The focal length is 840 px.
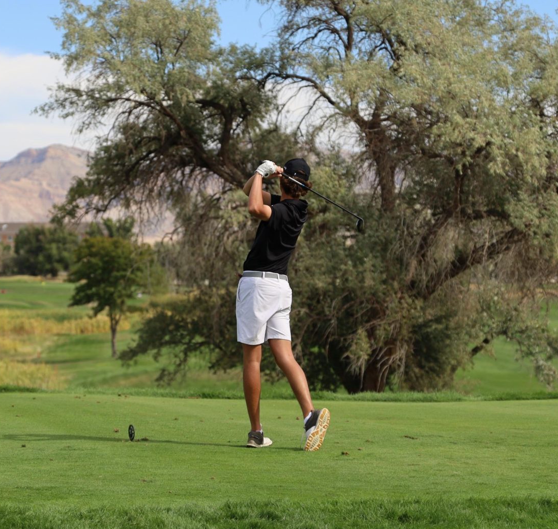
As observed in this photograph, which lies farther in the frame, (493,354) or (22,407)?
(493,354)

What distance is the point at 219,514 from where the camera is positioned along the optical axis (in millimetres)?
4212

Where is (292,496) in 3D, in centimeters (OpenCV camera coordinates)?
(7, 128, 459)

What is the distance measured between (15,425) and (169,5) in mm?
15833

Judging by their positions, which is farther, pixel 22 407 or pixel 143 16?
pixel 143 16

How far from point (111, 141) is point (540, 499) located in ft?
63.4

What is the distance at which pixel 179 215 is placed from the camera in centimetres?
2431

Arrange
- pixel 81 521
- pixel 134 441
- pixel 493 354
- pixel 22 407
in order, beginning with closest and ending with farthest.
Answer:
pixel 81 521 < pixel 134 441 < pixel 22 407 < pixel 493 354

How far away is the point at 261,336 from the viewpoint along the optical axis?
21.9ft

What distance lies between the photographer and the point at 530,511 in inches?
175

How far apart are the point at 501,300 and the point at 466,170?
12.2ft

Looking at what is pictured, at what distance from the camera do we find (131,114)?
21.7 m

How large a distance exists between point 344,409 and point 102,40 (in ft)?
45.4

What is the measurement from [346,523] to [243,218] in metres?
16.4

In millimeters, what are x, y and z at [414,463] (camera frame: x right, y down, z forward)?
(924, 1362, 5720)

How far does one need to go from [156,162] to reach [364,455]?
17962mm

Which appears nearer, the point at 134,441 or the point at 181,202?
the point at 134,441

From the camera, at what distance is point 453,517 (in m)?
4.29

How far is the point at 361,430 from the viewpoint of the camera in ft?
24.5

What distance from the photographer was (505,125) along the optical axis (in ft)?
57.0

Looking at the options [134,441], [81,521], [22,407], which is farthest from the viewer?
[22,407]

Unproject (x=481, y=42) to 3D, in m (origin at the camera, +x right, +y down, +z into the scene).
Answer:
(4.77, -5.21, 19.69)

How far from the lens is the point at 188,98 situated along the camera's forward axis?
2072 cm
